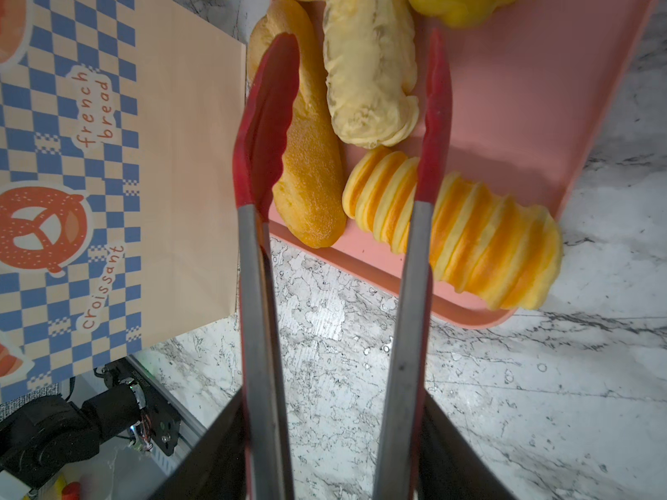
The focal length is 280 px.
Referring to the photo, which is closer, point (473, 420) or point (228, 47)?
point (473, 420)

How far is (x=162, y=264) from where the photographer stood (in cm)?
25.6

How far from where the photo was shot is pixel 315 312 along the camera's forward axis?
0.930 ft

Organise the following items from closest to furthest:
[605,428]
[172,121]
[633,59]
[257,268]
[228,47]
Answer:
[257,268], [633,59], [605,428], [172,121], [228,47]

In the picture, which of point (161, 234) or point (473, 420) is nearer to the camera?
point (473, 420)

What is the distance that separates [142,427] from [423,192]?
1.835ft

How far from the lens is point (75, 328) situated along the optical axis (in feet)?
0.686

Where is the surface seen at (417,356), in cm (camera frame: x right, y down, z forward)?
(2.2, 2.6, 7.5)

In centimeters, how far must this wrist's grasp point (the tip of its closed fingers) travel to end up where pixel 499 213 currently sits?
13.4

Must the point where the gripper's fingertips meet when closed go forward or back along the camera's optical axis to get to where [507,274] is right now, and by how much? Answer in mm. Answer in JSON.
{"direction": "forward", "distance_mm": 64}

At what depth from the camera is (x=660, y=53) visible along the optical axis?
15.3 centimetres

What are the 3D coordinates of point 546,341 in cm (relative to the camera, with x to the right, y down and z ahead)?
(14.6, 5.9, 19.4)

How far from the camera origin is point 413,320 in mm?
77

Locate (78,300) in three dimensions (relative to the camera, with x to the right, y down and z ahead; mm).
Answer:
(-188, 35, 207)

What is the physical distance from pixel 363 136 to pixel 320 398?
9.47 inches

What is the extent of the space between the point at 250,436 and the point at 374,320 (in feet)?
0.620

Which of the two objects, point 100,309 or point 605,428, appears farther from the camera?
point 100,309

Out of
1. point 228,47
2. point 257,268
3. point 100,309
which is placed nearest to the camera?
point 257,268

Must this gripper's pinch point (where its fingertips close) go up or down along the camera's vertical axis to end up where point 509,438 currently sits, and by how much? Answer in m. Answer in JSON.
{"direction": "down", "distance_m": 0.083}

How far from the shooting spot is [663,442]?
173mm

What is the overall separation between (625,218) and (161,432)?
0.580 meters

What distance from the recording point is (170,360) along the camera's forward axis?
1.361 ft

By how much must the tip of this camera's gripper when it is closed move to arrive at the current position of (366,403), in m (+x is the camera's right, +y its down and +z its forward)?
(0.032, 0.087, 0.171)

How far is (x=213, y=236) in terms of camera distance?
29.5 centimetres

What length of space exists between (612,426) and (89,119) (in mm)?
400

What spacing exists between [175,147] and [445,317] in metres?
0.264

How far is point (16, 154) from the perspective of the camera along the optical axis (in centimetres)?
16.8
